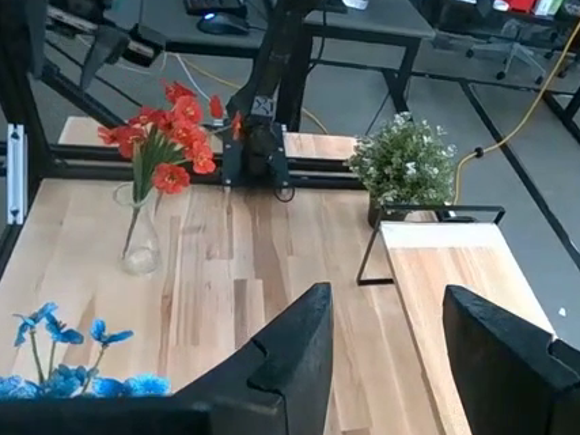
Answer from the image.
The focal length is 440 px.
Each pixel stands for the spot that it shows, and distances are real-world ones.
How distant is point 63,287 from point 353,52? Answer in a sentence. The segment joining point 353,52 and point 63,287 has a length of 2972 mm.
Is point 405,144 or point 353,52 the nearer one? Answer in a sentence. In the comparison between point 405,144 and point 353,52, the closer to the camera is point 405,144.
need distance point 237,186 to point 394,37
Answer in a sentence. In the real scene, point 237,186 and point 394,37 are separated by 671 mm, point to point.
